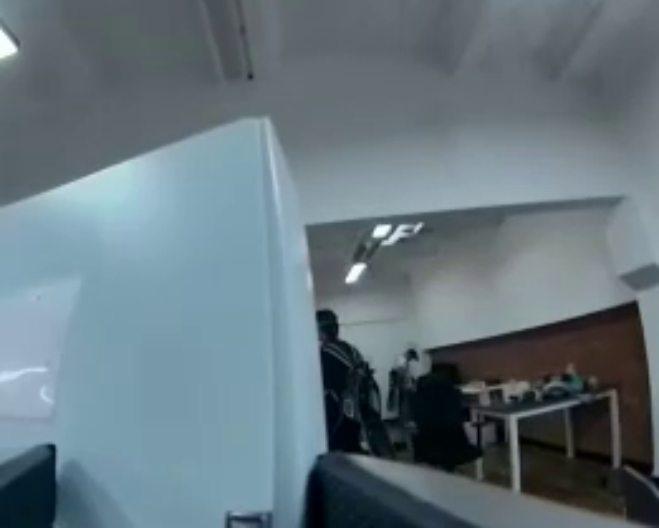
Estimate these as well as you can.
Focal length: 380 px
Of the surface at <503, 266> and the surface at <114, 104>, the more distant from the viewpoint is the surface at <503, 266>.
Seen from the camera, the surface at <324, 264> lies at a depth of 715 cm.
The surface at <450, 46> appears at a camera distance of 289 cm.
